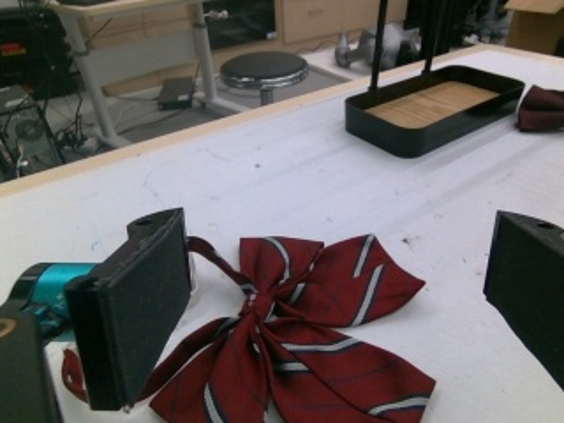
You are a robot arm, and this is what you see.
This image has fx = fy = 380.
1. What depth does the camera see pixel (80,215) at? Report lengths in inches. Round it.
Somewhere near 12 in.
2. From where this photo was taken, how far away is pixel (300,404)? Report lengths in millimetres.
I'd estimate 172 mm.
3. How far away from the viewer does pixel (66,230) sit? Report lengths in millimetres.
Pixel (66,230) sits about 293 mm away.
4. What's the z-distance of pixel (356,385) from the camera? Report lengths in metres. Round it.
0.18 m or so.
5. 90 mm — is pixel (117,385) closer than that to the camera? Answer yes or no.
yes
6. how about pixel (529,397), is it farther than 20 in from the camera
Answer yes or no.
no
